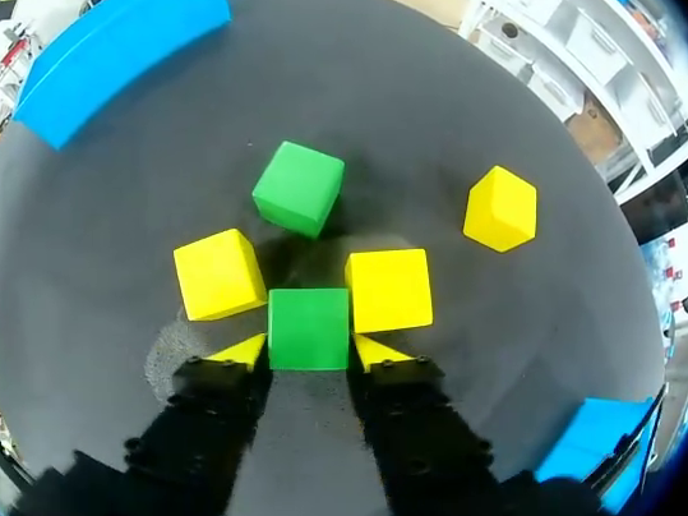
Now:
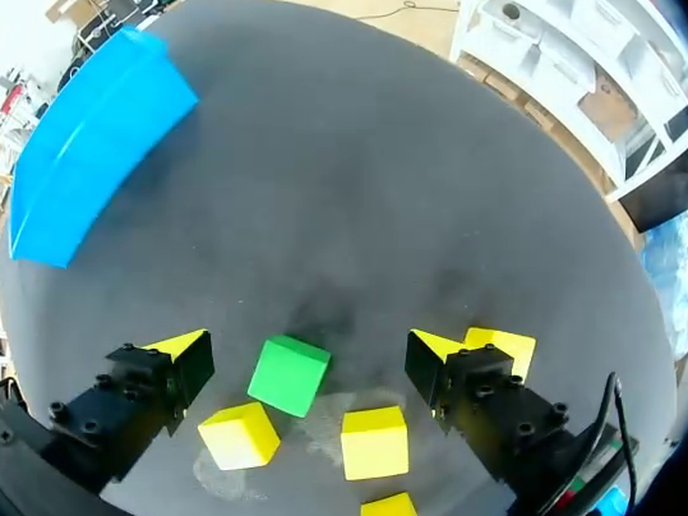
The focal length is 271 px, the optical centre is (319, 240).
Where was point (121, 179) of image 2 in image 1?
[143, 70]
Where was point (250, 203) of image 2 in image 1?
[273, 80]
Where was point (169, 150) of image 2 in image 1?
[197, 50]
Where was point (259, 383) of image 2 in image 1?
[268, 184]
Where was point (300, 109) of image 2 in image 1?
[322, 32]
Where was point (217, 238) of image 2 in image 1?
[236, 101]
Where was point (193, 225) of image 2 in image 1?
[213, 94]
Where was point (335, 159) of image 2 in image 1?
[349, 61]
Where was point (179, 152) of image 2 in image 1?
[207, 51]
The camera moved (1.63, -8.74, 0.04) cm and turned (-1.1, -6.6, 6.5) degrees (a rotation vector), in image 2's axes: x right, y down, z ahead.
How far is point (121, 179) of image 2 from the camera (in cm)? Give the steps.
In image 1: (143, 70)
Lens distortion: too large to triangulate
Depth ≈ 18.6 cm
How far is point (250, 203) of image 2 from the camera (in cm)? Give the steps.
In image 1: (273, 80)
Lens distortion: too large to triangulate
Depth ≈ 16.1 cm
